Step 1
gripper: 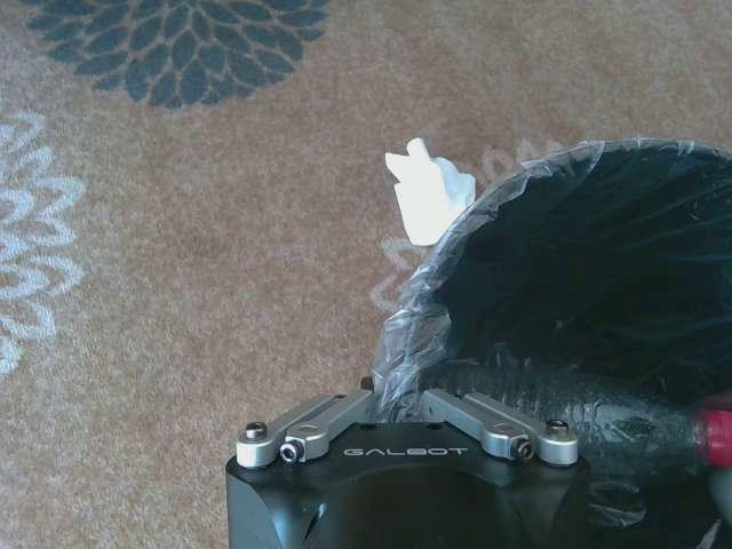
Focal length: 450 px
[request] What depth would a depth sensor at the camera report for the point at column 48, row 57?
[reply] 527 mm
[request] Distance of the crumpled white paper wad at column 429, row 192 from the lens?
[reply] 484 mm
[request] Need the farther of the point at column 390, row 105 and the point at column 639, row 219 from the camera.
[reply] The point at column 390, row 105
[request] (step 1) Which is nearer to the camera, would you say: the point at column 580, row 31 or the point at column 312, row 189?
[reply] The point at column 312, row 189
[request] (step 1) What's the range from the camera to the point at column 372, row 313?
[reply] 484 mm
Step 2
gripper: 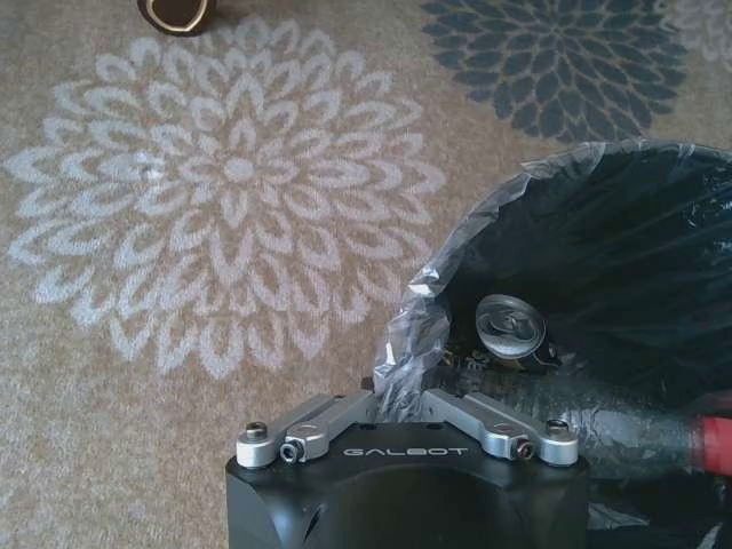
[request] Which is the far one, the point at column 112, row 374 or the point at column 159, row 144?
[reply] The point at column 159, row 144
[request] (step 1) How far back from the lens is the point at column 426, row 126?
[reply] 560 mm
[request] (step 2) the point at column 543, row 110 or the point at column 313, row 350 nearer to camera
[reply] The point at column 313, row 350
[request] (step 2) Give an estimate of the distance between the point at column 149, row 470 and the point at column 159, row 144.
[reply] 332 mm
